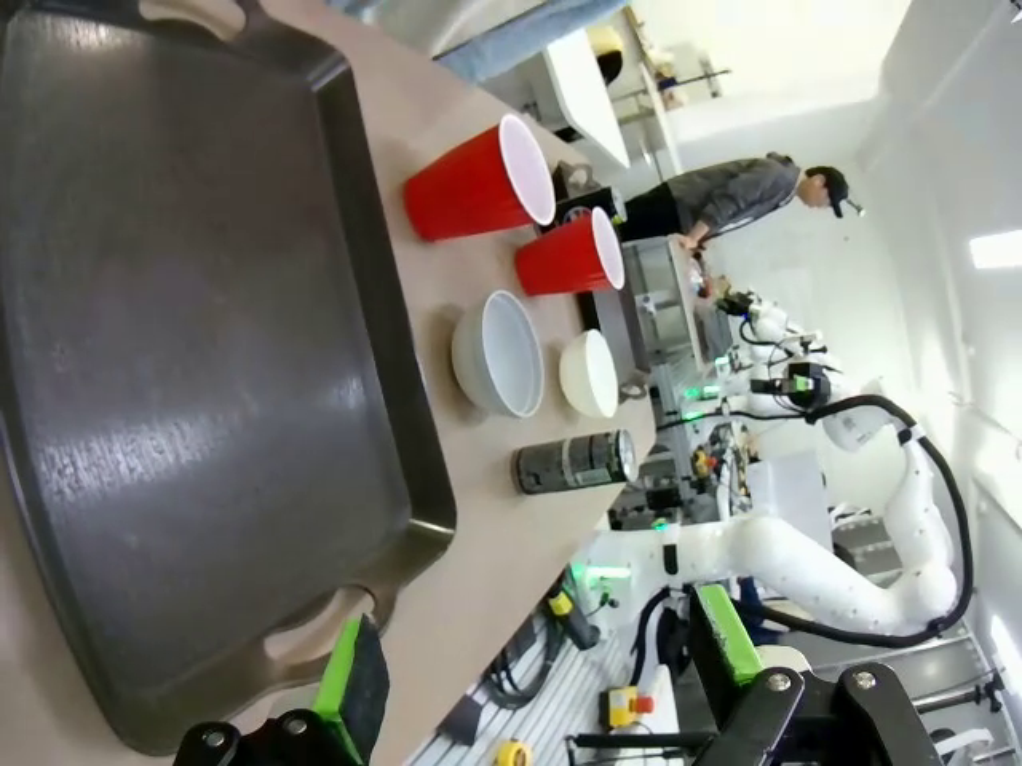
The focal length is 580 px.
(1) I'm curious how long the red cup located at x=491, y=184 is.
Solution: 122 mm
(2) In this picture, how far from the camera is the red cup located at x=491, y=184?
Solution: 420 mm
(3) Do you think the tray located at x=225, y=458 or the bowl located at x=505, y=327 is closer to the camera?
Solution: the tray
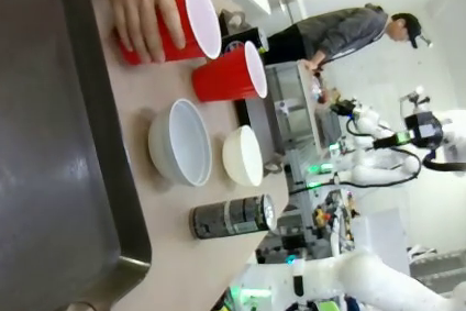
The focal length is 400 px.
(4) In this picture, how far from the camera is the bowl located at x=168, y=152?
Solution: 456 mm
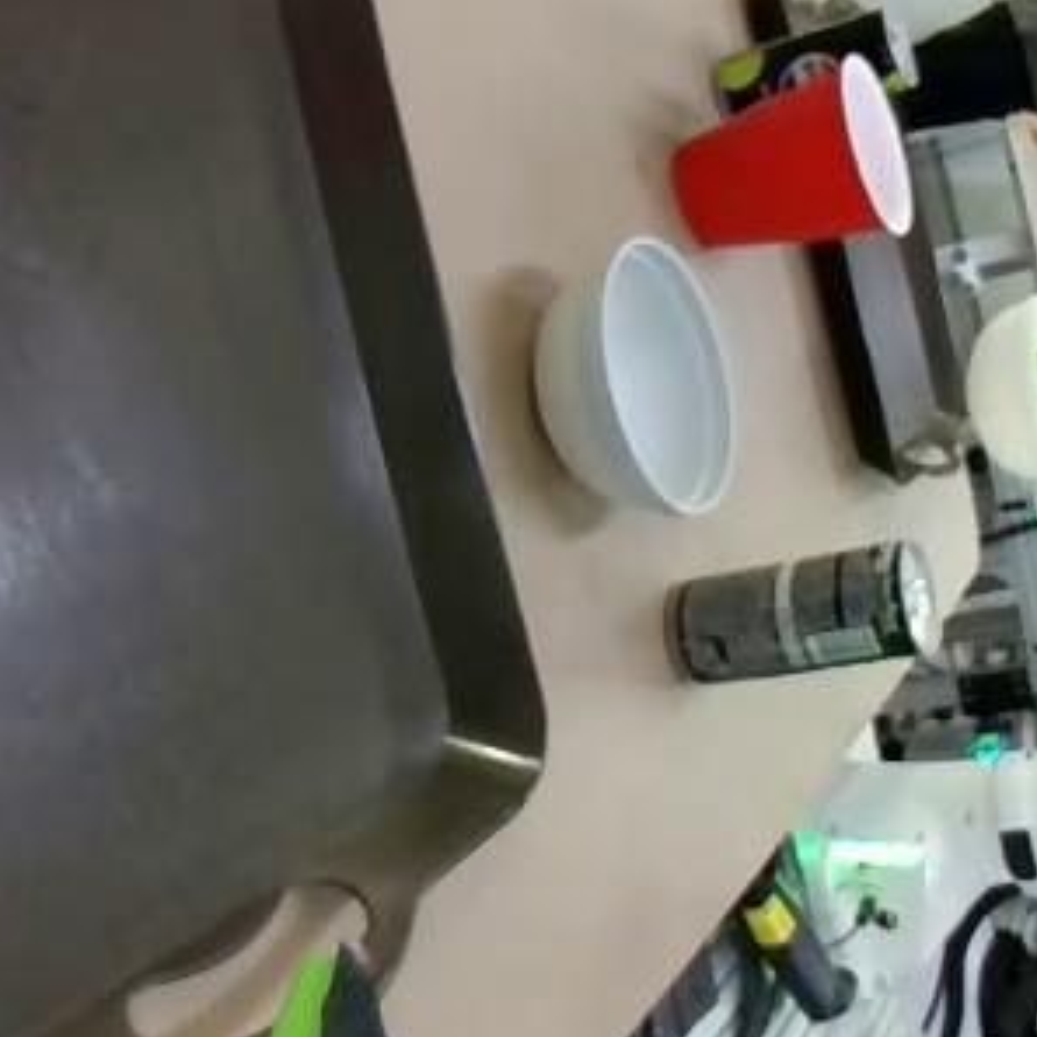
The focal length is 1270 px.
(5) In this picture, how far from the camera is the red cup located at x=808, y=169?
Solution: 580 mm
